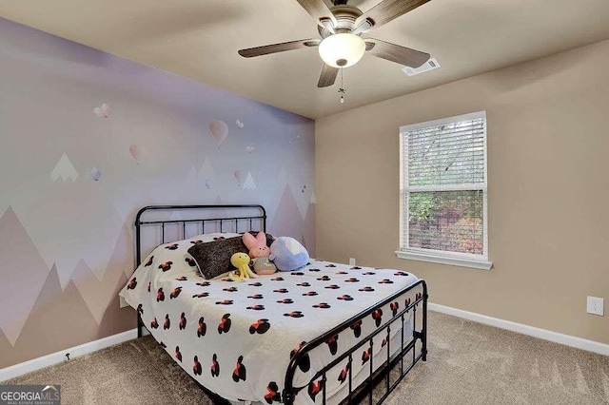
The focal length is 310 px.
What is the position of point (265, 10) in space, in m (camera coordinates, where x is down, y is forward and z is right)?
(-1.18, 1.89, -0.24)

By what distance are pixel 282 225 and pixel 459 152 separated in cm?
212

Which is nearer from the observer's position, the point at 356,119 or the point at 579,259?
the point at 579,259

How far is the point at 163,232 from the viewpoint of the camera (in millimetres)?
2760

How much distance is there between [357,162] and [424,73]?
1.30 m

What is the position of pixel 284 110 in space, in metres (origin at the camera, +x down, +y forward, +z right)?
(-1.15, 3.85, -0.26)

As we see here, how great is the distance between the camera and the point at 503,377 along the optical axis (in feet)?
6.48

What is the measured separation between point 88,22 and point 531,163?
3483 mm

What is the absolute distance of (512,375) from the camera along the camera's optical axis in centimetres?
201

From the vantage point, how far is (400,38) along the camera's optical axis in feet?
7.23

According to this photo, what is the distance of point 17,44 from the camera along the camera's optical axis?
204cm

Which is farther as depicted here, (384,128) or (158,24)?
(384,128)

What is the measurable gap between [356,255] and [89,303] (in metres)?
2.74

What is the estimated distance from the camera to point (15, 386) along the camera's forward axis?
6.14 feet

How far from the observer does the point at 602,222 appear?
228cm

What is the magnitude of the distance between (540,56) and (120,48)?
3321 millimetres

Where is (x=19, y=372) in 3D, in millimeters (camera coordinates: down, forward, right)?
(1120, 2023, -1880)

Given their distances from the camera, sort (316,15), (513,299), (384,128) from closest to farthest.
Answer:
(316,15) → (513,299) → (384,128)

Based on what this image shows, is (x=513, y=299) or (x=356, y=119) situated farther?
(x=356, y=119)

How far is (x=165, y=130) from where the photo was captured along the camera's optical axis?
2.77 metres

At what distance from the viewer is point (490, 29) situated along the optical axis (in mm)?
2090

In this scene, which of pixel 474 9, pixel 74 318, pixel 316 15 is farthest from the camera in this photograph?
pixel 74 318

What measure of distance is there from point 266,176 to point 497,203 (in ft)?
7.81
